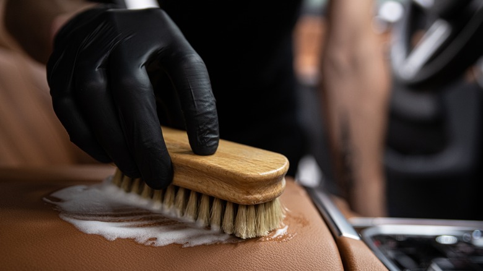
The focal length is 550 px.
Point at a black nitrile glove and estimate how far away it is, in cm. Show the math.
Position in the image: (127, 90)
Edges: (73, 18), (197, 153)
Apparent span = sqrt((197 - 73)**2 + (153 - 18)**2) = 183 px
Actual span ~ 14.5 cm
Distance from the camera = focal length * actual span / apparent span = 550 * 14.5 / 183 = 43.6 cm
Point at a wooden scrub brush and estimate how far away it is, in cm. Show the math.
Position in the image: (220, 186)
Edges: (116, 170), (278, 196)
Apparent span = sqrt((278 - 116)**2 + (196 - 170)**2) = 164 px
Actual span ~ 12.5 cm
Distance from the camera = focal length * actual span / apparent span = 550 * 12.5 / 164 = 41.9 cm
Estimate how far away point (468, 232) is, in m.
0.531
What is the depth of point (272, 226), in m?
0.429
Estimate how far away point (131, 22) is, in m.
0.470
